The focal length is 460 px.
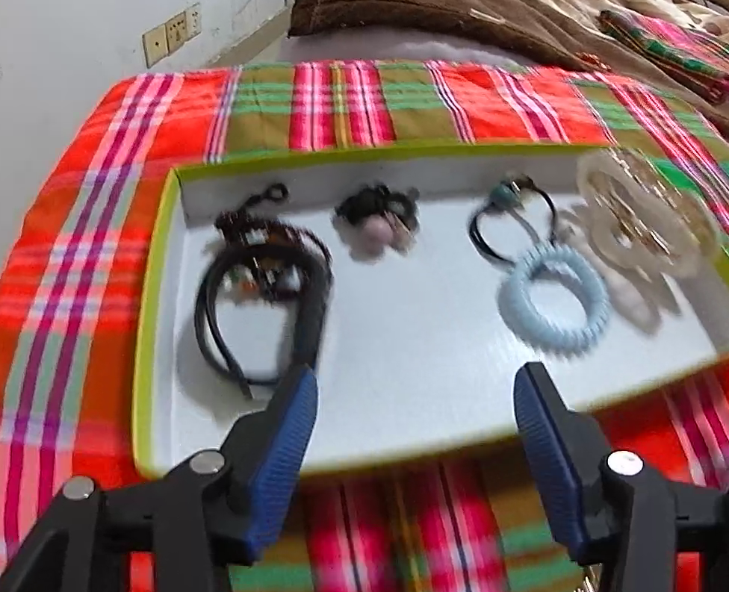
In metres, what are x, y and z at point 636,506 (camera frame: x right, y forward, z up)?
(0.043, 0.060, -0.036)

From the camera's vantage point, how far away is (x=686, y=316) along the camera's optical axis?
20.3 centimetres

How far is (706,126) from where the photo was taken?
13.70 inches

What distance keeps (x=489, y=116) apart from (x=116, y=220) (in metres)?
0.249

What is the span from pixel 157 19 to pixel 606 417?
1172mm

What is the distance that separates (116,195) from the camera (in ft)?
0.779

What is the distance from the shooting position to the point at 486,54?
1.373 feet

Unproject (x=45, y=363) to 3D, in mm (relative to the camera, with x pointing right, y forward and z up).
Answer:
(-147, 171, -34)

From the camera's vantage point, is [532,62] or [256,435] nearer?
[256,435]

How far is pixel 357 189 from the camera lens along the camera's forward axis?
0.735 feet

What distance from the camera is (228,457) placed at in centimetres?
8.2

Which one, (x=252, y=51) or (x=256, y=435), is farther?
(x=252, y=51)

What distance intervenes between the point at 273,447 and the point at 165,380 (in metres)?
0.099

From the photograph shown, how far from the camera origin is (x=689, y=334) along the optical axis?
0.196 meters

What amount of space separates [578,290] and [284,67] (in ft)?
0.889

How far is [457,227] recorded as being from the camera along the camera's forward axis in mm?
233

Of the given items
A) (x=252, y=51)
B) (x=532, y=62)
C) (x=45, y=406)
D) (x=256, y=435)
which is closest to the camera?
(x=256, y=435)
